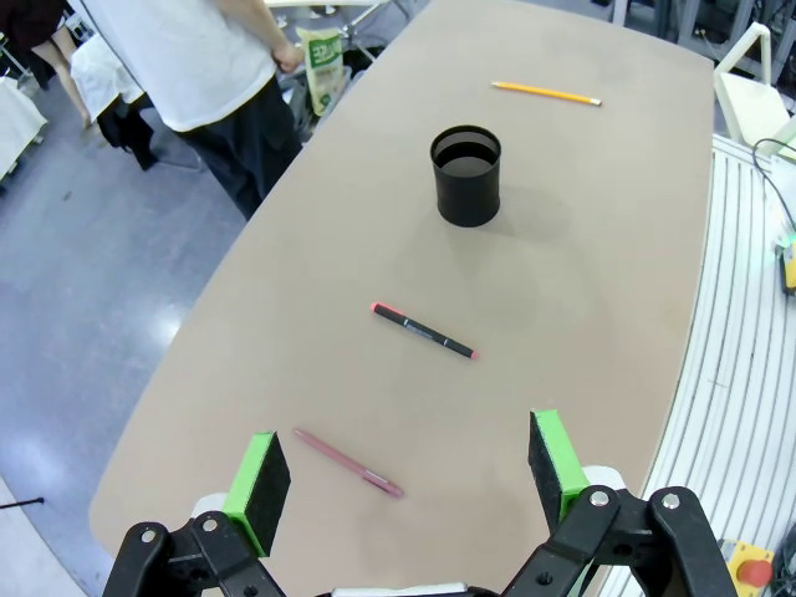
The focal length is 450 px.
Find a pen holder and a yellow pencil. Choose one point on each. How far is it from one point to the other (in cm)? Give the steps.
Pen holder: at (465, 154), depth ~ 54.1 cm
Yellow pencil: at (501, 86), depth ~ 66.1 cm
Offset across the image ~ 18.8 cm
Depth offset = 66.1 - 54.1 = 12.0 cm
Straight-line distance = sqrt(offset across the image**2 + depth offset**2) = sqrt(18.8**2 + 12.0**2) = 22.3 cm
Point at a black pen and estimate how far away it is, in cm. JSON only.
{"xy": [377, 307], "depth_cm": 53.2}
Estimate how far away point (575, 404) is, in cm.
45.4
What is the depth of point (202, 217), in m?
1.95
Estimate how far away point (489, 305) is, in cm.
51.7
